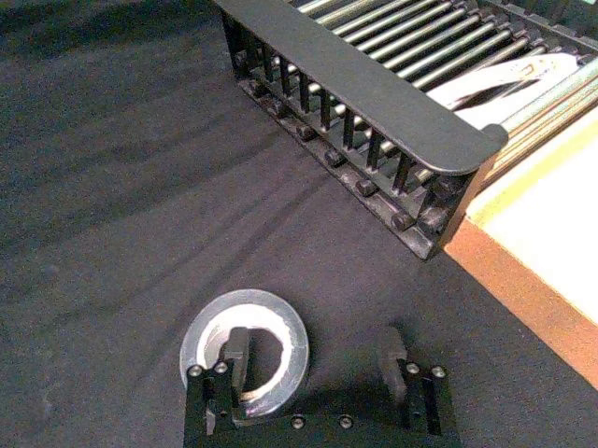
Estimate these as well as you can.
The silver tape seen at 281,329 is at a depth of 177 millimetres.
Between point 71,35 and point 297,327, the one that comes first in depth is point 297,327.
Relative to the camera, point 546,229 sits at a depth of 218 millimetres.
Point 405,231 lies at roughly 220 millimetres from the camera.
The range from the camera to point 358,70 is 174 millimetres.
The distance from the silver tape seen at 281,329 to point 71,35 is 390 millimetres.
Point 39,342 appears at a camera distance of 204 millimetres.
